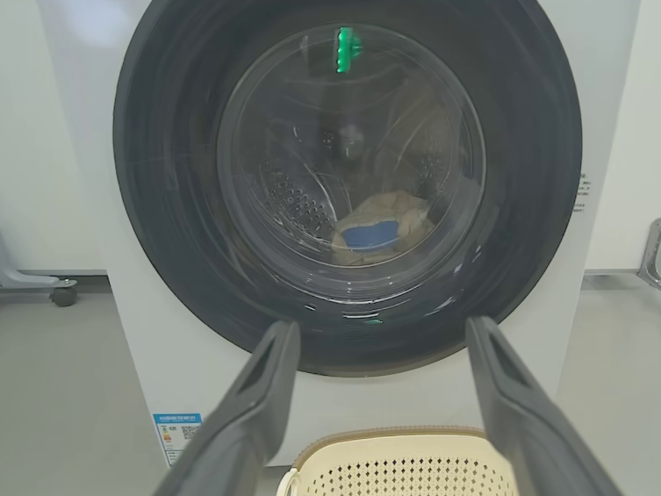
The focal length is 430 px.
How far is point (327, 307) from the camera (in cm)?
50.8
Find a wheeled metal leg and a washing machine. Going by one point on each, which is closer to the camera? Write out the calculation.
Wheeled metal leg: at (649, 270), depth ~ 124.9 cm
Washing machine: at (341, 104), depth ~ 47.0 cm
Depths: 47.0 < 124.9
Answer: washing machine
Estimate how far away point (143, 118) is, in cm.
39.7
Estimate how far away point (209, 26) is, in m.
0.38
